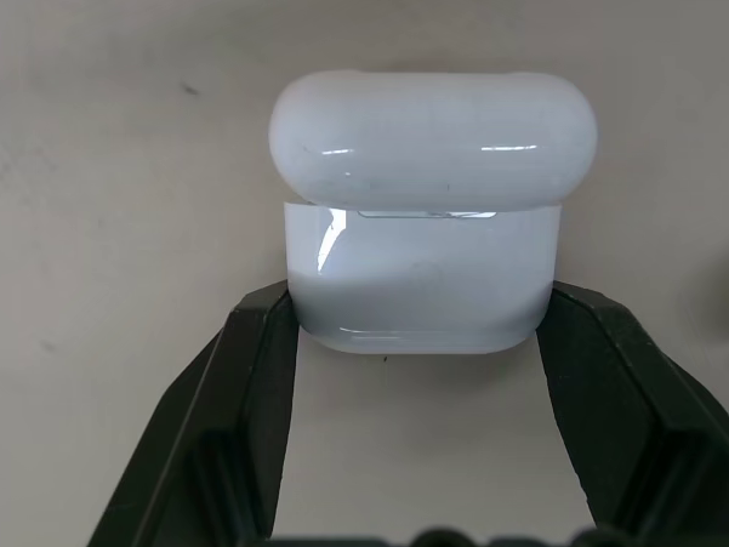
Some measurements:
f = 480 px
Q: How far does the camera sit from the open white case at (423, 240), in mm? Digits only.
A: 79
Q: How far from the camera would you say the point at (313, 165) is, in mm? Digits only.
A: 71
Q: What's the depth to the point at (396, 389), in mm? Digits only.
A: 93
